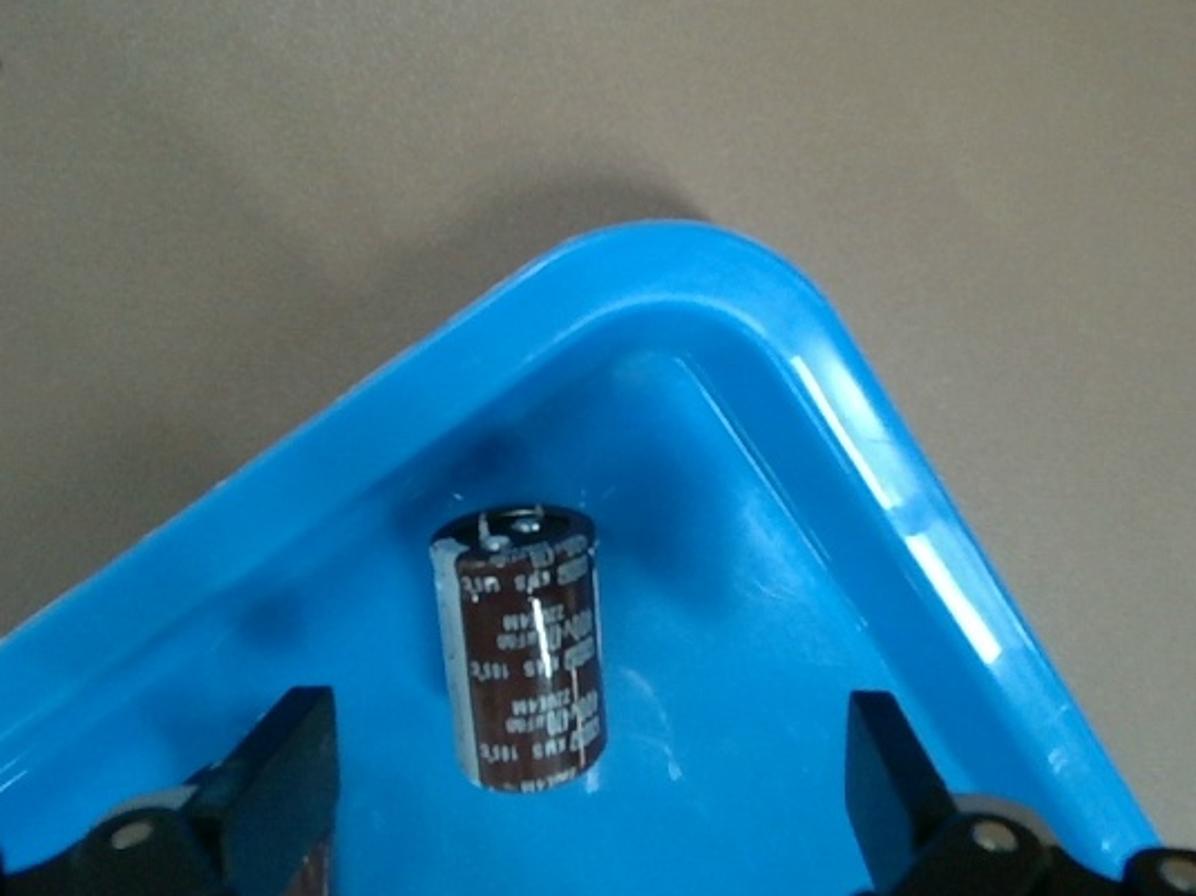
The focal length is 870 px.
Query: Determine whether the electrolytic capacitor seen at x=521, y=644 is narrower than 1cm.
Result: Nope.
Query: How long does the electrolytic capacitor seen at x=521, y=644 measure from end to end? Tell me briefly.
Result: close to 5.2cm
